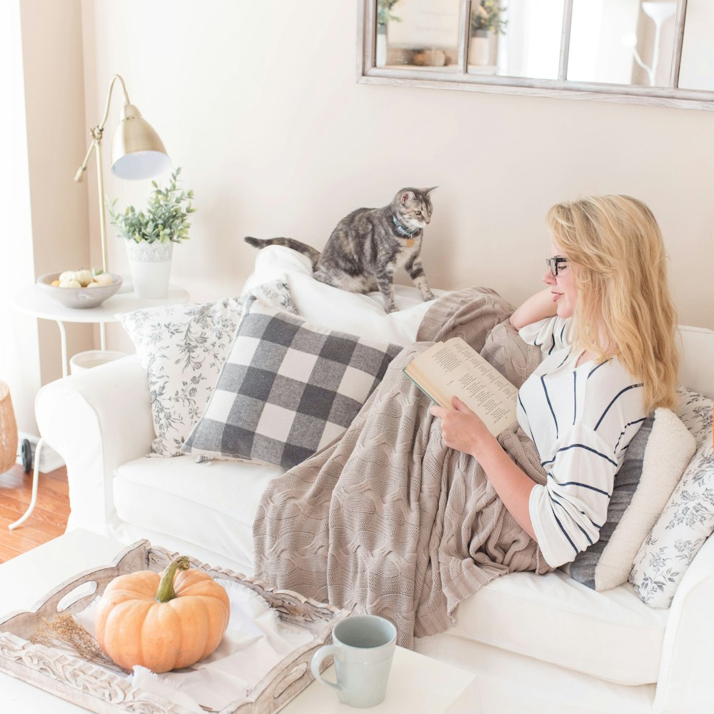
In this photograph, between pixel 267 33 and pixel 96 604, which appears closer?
pixel 96 604

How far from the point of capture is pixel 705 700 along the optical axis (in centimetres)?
150

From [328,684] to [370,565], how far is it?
490mm

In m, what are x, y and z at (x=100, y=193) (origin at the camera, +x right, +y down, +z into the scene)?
(-0.83, -0.53, 2.81)

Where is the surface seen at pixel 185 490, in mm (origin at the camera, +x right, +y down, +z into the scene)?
(-401, 312, 2035)

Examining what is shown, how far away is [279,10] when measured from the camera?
2.61 m

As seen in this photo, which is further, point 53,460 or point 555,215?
point 53,460

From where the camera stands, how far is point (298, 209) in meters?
2.75

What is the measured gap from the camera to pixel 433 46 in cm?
236

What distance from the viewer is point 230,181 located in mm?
2854

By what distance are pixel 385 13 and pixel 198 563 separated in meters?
1.62

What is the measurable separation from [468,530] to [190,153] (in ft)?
5.74

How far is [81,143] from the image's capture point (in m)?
3.11

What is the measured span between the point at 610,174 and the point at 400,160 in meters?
0.62

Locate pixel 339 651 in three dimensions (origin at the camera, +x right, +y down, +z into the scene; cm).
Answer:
(-2, 41, 121)

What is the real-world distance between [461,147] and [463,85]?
168 mm

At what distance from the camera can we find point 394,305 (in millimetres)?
2398

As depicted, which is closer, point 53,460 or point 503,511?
point 503,511

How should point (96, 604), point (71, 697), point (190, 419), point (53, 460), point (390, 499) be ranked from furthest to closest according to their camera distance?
point (53, 460) > point (190, 419) > point (390, 499) > point (96, 604) > point (71, 697)

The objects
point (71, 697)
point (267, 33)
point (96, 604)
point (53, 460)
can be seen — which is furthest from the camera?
point (53, 460)

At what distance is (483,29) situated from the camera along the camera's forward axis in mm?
2275

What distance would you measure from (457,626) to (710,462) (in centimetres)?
57

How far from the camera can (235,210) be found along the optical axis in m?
2.88
